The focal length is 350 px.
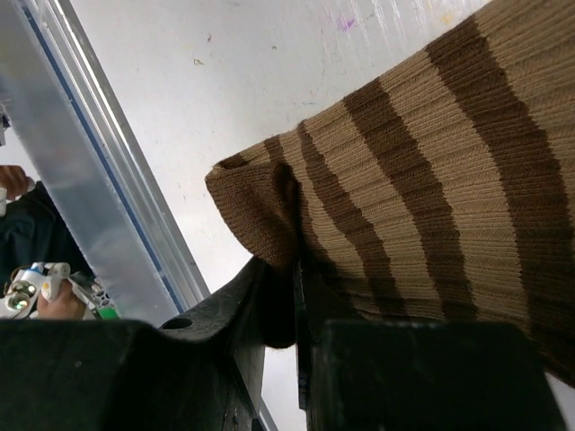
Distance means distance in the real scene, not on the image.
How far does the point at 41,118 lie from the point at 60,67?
180 mm

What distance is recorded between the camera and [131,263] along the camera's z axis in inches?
15.63

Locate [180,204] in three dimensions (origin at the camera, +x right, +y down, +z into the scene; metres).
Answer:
(-0.074, -0.006, 0.227)

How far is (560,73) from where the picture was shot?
2.44 inches

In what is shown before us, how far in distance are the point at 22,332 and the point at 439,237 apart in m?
0.09

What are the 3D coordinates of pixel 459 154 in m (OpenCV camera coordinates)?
(0.037, -0.013, 0.080)

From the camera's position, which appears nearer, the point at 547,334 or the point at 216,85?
the point at 547,334

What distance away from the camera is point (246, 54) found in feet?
0.41

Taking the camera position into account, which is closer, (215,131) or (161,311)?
(215,131)

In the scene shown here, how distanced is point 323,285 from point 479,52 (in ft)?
0.23

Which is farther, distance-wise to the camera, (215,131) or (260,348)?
(215,131)

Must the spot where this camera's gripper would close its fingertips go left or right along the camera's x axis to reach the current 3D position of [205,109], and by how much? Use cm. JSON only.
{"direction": "left", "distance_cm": 3.5}

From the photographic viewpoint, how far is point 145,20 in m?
0.16

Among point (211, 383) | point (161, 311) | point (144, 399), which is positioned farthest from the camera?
point (161, 311)

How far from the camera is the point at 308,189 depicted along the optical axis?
0.383 feet

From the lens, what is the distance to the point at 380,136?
0.296ft

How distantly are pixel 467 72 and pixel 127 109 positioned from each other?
210mm

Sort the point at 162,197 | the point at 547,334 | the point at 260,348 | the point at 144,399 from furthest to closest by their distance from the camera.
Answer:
the point at 162,197, the point at 260,348, the point at 547,334, the point at 144,399

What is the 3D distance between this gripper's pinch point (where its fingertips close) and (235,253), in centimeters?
5.8

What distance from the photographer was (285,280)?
0.13 meters

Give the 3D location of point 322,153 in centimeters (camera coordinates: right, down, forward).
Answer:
(0.8, -1.8, 10.5)

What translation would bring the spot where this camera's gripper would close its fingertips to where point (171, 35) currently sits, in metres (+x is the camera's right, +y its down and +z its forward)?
(-0.048, -0.096, 0.002)

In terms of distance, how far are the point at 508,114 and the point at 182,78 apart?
13.6 centimetres

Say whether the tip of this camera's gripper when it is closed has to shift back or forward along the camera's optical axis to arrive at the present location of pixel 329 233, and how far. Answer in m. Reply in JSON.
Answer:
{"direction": "back", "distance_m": 0.030}

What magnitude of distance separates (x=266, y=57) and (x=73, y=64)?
20.8 cm

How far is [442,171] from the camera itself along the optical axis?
0.08 metres

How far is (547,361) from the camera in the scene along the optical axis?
8.6cm
